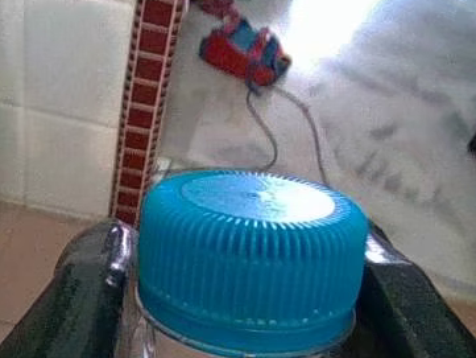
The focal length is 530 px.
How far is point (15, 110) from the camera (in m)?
0.941
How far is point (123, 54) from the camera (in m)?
0.857
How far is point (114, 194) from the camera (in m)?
1.040
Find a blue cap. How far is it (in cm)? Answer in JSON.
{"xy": [251, 258], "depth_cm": 6.1}
